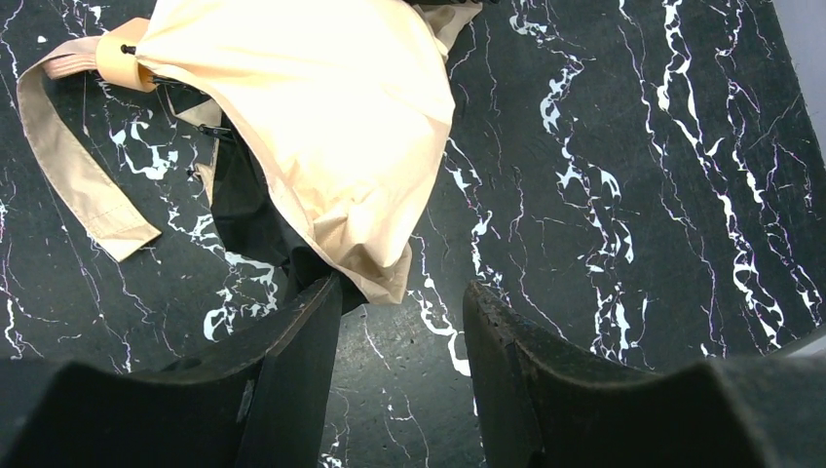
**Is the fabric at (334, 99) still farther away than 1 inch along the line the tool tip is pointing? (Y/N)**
Y

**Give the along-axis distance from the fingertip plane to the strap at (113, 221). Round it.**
About 4 inches, forward only.

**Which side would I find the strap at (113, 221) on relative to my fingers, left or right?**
Left, no doubt.

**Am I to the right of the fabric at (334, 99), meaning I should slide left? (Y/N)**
Y

